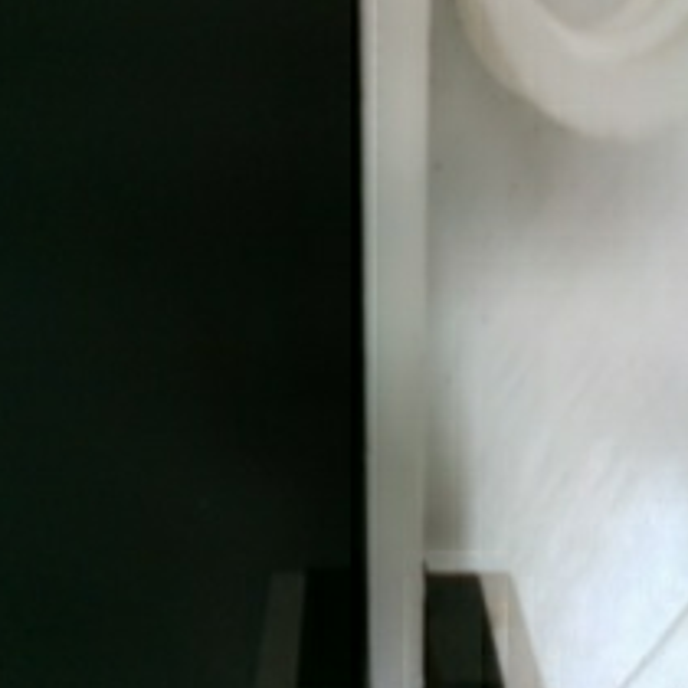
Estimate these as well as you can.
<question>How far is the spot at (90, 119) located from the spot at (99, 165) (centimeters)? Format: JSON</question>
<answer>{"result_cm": 0.4}</answer>
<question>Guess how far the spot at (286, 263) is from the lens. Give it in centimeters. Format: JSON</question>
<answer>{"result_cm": 8.8}</answer>
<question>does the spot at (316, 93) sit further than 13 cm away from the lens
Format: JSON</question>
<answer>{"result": false}</answer>
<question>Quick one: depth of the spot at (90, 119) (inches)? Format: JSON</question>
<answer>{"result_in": 3.4}</answer>
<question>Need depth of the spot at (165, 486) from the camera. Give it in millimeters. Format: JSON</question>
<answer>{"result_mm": 98}</answer>
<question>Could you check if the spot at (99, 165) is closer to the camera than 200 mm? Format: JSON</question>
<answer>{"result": true}</answer>
